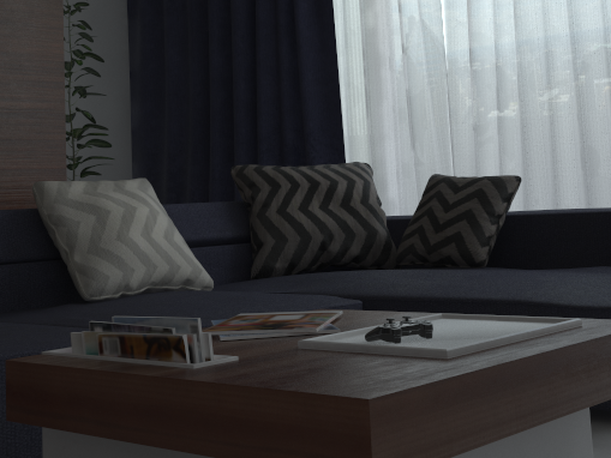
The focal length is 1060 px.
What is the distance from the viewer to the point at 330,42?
5134 mm

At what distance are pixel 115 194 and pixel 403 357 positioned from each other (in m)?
2.00

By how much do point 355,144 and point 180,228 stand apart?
1.50 metres

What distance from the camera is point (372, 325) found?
2072 mm

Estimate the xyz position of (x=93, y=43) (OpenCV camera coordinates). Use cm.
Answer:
(-122, -106, 600)

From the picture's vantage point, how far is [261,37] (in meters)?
5.39

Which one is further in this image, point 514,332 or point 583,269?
point 583,269

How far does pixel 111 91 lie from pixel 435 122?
2.16 meters

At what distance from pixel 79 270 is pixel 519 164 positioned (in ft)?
6.96

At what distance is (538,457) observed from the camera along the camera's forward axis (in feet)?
5.83

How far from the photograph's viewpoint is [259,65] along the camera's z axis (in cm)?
540

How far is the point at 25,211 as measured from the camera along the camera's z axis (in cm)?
340

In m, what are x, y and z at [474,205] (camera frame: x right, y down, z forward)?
(0.60, -0.08, 3.79)

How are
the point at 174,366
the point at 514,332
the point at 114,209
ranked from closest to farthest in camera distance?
the point at 174,366 → the point at 514,332 → the point at 114,209

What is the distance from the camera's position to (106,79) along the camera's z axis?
6.07m

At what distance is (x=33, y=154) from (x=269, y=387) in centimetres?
331

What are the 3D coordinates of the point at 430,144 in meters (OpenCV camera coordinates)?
(0.57, -0.39, 4.87)

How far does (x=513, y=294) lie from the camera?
9.60ft

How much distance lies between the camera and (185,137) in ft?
19.3

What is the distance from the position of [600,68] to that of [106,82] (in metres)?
2.97

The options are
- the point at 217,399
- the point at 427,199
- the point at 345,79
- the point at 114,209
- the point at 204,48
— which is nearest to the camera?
the point at 217,399

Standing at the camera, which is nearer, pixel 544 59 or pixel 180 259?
pixel 180 259

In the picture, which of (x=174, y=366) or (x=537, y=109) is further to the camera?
(x=537, y=109)
